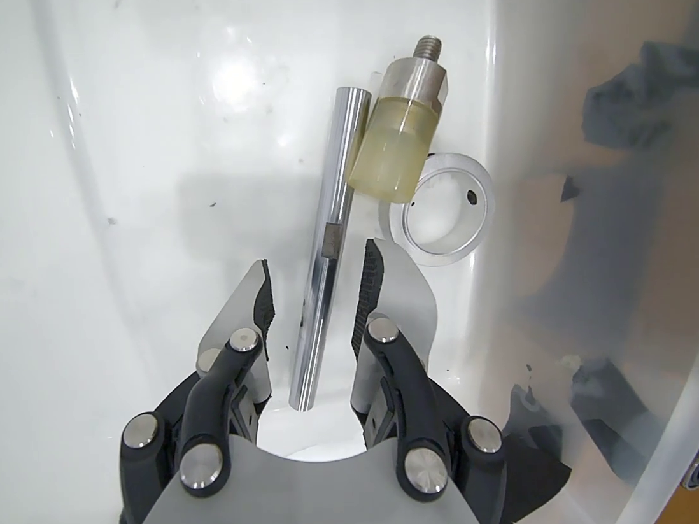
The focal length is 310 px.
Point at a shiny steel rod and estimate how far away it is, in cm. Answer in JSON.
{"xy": [351, 110], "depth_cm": 12.4}
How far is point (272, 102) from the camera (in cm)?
12.3
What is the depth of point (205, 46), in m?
0.114
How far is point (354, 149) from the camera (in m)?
0.127
